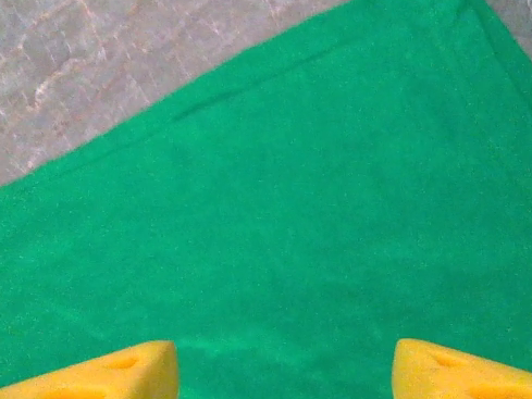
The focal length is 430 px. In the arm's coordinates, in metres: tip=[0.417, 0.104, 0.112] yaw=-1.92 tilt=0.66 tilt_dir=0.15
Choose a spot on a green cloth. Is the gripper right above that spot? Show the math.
Green cloth: pixel (376, 181)
Going straight down, the gripper lands at: (360, 306)
Offset right in the image ≈ 0.008 m
Offset up in the image ≈ 0.053 m
Image right, in the arm's axes = (cos(yaw), sin(yaw)) = (cos(-1.92), sin(-1.92)) = (-0.342, -0.940)
Image up, in the arm's axes = (-sin(yaw), cos(yaw)) = (0.940, -0.342)
Move = offset right * image right + offset up * image up = 0.008 * (-0.342, -0.940) + 0.053 * (0.940, -0.342) = (0.047, -0.026) m
Goal = tip + move = (0.417, 0.104) + (0.047, -0.026) = (0.464, 0.078) m
Length of the move = sqrt(0.047^2 + (-0.026)^2) = 0.054 m
Lined up (within 0.02 m)? 0.054 >= 0.02, so no
